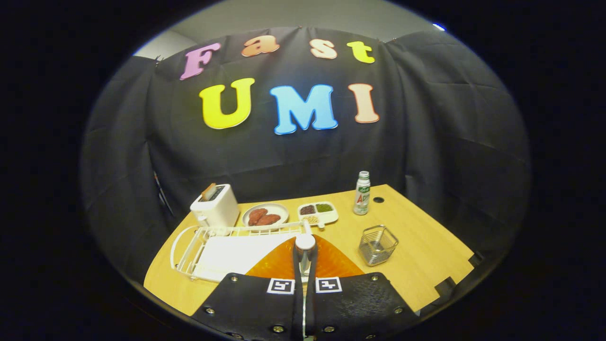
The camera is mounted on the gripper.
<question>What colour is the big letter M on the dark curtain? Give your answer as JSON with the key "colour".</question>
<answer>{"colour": "blue"}</answer>
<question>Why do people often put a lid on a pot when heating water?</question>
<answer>A lid keeps the heat in, so the water boils sooner.</answer>
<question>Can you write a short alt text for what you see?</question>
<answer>A gripper reaches over a wooden table with a toaster, food and a bottle, in front of a black curtain with colourful letters.</answer>
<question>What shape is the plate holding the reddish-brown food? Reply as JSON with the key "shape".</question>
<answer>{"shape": "round"}</answer>
<question>If you stretched a string from the small bottle at pixel <362, 193> straight to the white toaster at pixel <215, 206>, how long would it be? In centimeters, please.</question>
<answer>54.5 cm.</answer>
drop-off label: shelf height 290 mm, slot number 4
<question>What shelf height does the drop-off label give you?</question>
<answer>The label gives a shelf height of 290 mm.</answer>
